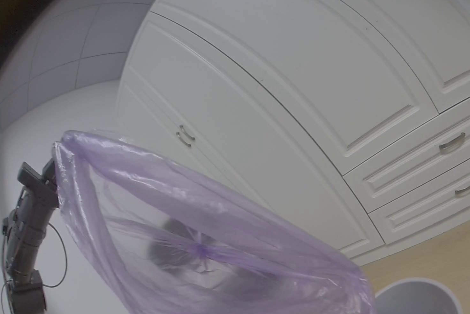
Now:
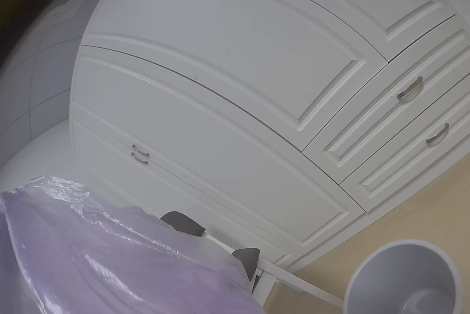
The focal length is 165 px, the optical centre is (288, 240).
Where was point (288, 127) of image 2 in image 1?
[336, 151]
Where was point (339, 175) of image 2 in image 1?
[370, 205]
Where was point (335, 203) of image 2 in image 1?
[360, 230]
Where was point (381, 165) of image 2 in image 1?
[410, 205]
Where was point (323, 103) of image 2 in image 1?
[373, 137]
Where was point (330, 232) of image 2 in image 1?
[347, 255]
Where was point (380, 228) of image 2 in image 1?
[395, 262]
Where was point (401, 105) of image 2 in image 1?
[441, 155]
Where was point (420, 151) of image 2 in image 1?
[447, 199]
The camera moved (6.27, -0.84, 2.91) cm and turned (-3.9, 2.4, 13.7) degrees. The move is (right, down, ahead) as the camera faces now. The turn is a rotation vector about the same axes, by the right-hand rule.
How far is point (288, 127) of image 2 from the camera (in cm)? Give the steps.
In image 1: (336, 151)
Lens distortion: too large to triangulate
Depth ≈ 46.5 cm
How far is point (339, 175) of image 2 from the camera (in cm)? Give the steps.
In image 1: (370, 205)
Lens distortion: too large to triangulate
Depth ≈ 56.3 cm
